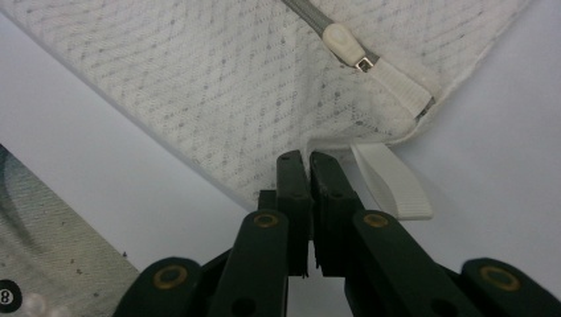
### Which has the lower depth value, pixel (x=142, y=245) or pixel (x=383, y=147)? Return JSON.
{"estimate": "pixel (x=383, y=147)"}

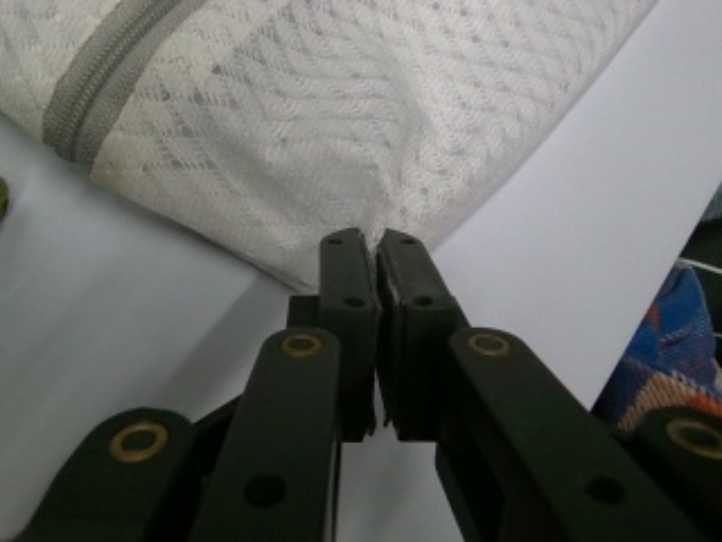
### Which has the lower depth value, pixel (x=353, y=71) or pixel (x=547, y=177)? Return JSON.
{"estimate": "pixel (x=353, y=71)"}

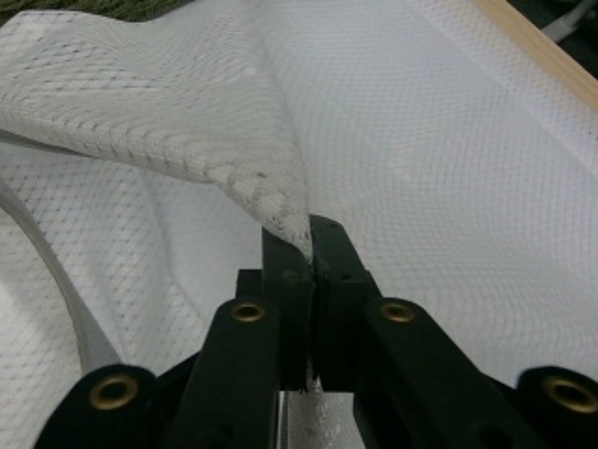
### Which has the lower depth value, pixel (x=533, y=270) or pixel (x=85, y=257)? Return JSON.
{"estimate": "pixel (x=85, y=257)"}

